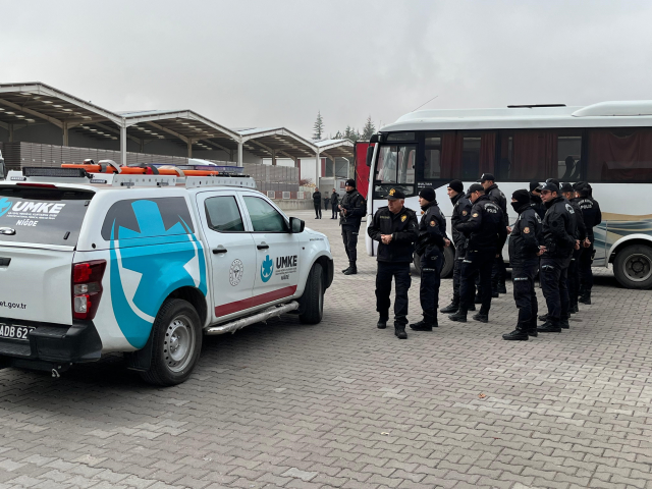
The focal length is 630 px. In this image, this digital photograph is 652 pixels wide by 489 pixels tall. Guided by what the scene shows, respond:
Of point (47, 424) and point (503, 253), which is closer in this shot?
point (47, 424)

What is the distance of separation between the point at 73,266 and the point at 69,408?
1.23 metres

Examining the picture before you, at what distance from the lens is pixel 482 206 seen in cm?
849

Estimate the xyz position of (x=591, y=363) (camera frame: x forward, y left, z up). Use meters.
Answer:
(6.79, -2.84, -1.27)

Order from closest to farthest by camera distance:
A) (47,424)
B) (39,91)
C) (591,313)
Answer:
(47,424)
(591,313)
(39,91)

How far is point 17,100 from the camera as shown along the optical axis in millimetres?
29484

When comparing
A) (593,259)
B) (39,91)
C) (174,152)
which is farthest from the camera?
(174,152)

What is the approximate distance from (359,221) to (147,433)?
31.7 feet

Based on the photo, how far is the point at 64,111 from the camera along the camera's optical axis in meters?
32.2

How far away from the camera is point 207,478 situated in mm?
3906

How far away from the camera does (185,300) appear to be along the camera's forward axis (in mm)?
6047

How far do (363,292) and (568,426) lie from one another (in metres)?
6.66

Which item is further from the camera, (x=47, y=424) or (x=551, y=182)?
(x=551, y=182)

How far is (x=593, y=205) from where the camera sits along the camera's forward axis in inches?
419

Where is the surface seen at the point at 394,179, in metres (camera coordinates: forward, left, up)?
(13.79, -1.49, 1.41)

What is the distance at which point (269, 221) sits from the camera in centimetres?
756

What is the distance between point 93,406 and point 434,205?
5077 millimetres

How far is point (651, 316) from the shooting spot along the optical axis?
9.49 metres

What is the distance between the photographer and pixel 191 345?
234 inches

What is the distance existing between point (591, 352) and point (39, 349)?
5761mm

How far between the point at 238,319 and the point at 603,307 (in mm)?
6431

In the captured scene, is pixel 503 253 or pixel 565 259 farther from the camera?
pixel 503 253

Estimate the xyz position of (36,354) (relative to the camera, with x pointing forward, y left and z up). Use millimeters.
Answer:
(4891, 2234, -844)
